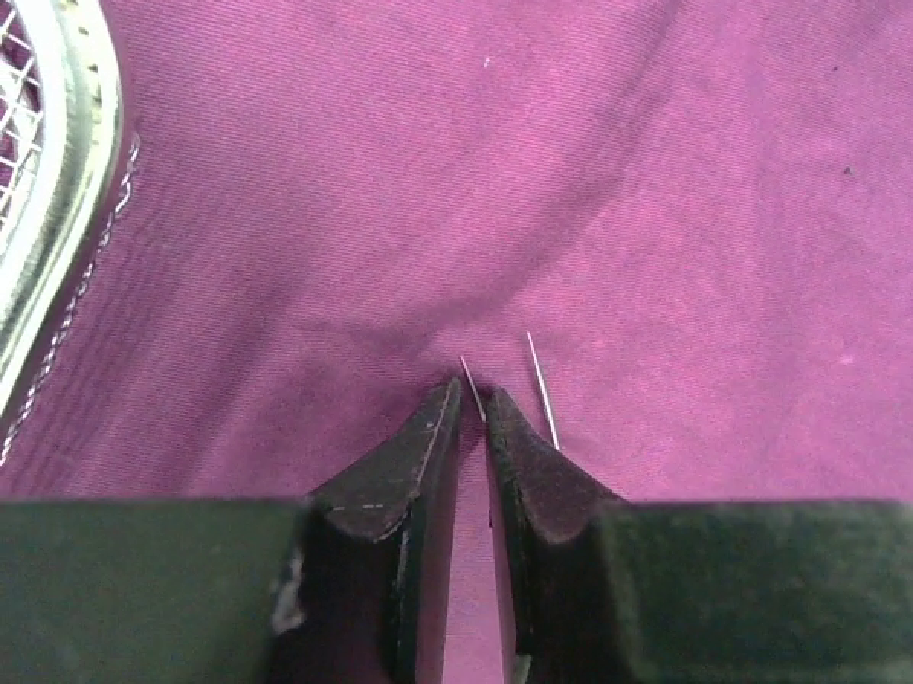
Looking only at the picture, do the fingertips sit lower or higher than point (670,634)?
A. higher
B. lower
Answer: A
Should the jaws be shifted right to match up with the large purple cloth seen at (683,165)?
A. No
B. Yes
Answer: B
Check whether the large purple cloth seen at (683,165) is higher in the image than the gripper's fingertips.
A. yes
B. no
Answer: A
